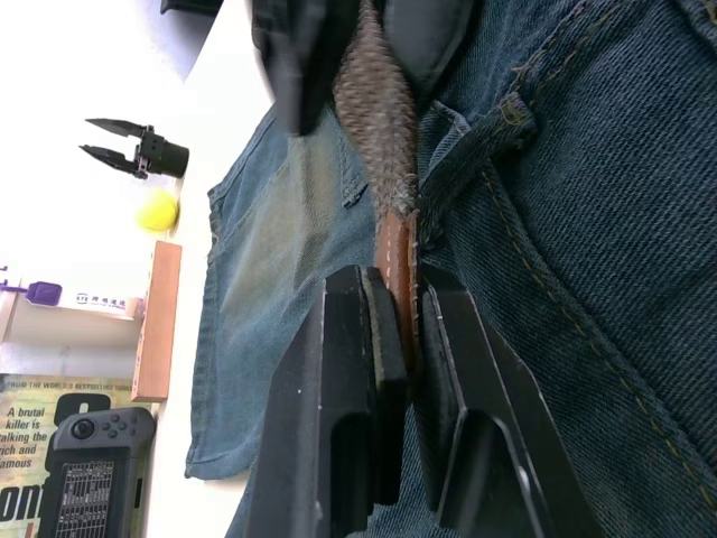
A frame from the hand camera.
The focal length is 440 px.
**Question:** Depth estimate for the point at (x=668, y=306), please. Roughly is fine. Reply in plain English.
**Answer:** I'd estimate 10 cm.

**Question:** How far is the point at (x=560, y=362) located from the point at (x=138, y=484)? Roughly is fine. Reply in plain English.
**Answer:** 51 cm

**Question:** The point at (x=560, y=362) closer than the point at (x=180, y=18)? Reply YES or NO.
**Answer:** YES

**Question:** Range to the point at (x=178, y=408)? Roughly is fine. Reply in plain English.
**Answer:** It's about 45 cm away.

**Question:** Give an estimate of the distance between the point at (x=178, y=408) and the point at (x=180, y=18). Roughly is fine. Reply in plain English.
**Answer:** Around 77 cm, point to point.

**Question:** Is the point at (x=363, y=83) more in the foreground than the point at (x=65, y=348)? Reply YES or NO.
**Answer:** YES

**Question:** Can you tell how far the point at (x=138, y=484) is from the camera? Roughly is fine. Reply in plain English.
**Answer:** Estimated at 48 cm.

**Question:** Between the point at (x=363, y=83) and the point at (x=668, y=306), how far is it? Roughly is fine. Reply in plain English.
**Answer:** It comes to 9 cm.

